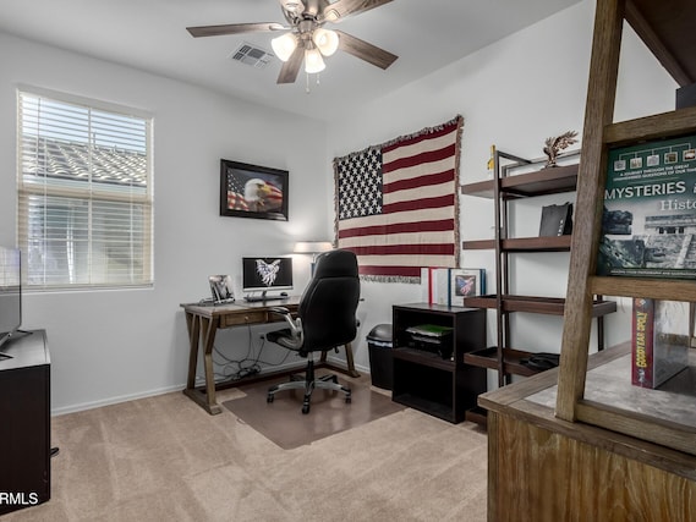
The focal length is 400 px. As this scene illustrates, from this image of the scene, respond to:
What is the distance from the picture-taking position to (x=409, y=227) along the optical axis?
3.55 m

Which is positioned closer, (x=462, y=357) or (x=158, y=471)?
(x=158, y=471)

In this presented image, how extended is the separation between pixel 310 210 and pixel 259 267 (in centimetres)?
99

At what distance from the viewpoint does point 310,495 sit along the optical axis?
1.86 meters

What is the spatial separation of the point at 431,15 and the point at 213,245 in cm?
247

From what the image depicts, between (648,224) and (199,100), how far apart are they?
364 cm

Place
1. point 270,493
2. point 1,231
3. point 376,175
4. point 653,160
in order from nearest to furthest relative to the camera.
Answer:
point 653,160, point 270,493, point 1,231, point 376,175

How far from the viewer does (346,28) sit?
2.65 metres

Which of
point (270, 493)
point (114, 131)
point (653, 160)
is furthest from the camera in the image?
point (114, 131)

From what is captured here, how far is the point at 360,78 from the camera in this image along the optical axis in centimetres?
339

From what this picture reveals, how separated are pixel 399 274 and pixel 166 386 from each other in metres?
2.20

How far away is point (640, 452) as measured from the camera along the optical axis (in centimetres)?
59

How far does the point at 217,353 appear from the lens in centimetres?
359

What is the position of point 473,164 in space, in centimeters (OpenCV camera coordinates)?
(95, -73, 304)

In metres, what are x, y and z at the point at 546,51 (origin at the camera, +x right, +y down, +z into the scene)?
(1.28, -1.35, 2.62)

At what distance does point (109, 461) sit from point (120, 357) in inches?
42.3

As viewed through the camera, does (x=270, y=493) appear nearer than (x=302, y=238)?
Yes

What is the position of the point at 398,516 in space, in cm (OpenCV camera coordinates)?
(21, 109, 172)

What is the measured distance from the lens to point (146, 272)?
328 cm

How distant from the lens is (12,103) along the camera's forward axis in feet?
8.87

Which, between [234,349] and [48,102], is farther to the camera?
[234,349]

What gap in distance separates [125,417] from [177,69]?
105 inches

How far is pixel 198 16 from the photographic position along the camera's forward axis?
249 cm
